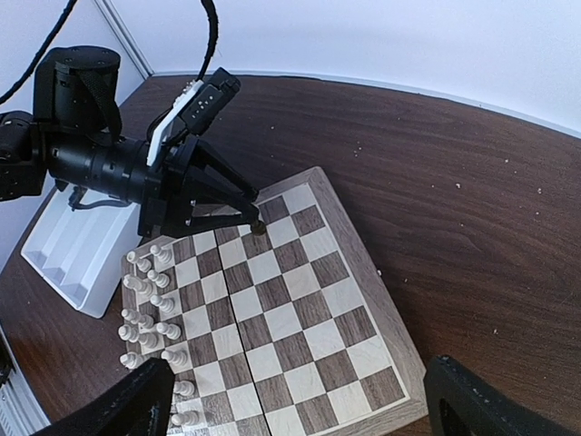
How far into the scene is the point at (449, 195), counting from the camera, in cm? 32.8 centimeters
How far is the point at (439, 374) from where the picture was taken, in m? 0.085 meters
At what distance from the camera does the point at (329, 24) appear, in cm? 42.9 centimeters
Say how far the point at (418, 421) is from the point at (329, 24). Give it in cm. 53.7 centimeters
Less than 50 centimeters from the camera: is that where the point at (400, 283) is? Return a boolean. true
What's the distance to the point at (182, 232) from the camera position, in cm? 25.7 centimeters
